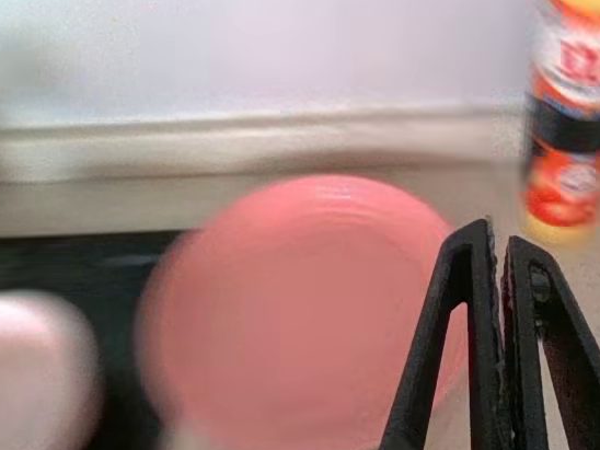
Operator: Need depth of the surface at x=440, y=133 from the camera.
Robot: 56.4 centimetres
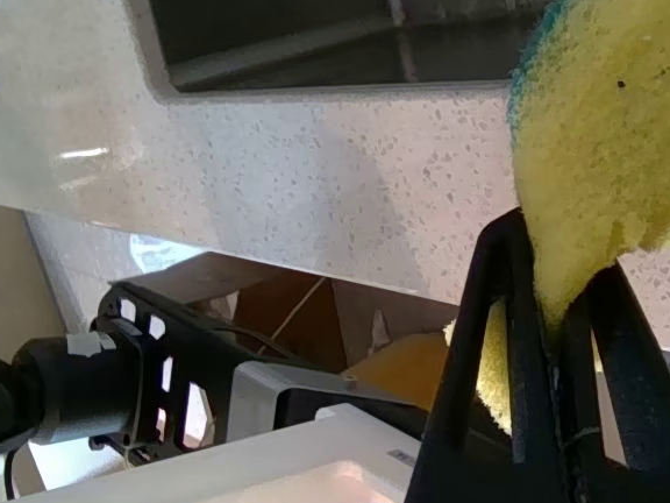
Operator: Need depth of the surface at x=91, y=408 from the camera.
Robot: 63.8 centimetres
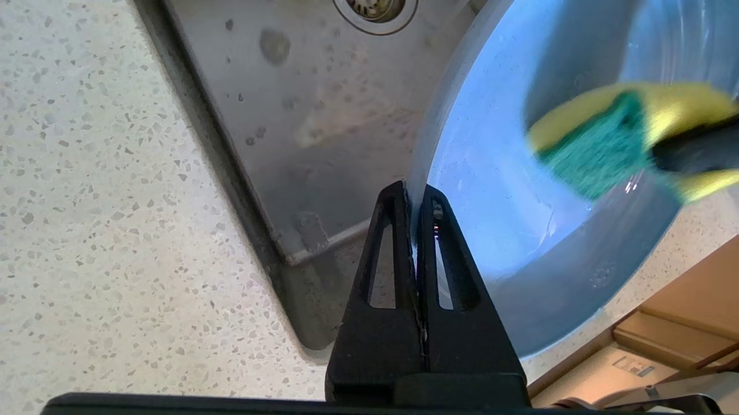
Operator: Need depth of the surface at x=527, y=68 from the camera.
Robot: 14.9 centimetres
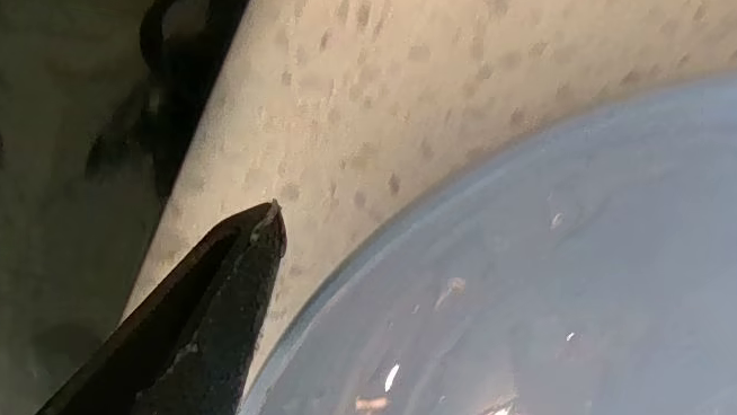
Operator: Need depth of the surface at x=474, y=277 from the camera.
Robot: 15.4 centimetres
